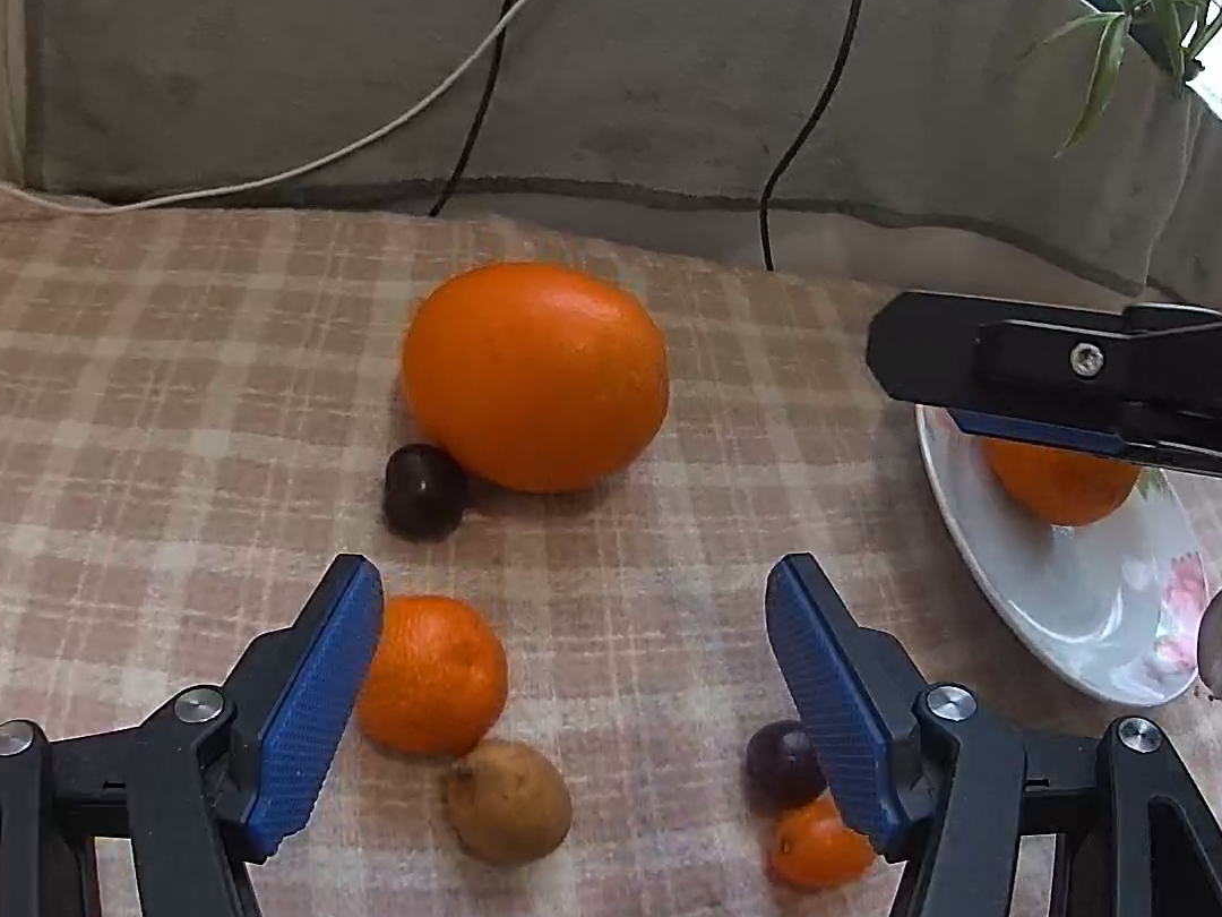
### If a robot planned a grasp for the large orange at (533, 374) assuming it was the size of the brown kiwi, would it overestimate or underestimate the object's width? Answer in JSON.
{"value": "underestimate"}

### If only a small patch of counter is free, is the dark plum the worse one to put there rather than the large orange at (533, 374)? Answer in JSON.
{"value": "no"}

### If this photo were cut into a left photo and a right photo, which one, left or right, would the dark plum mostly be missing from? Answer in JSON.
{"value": "right"}

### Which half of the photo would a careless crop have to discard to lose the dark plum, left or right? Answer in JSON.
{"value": "left"}

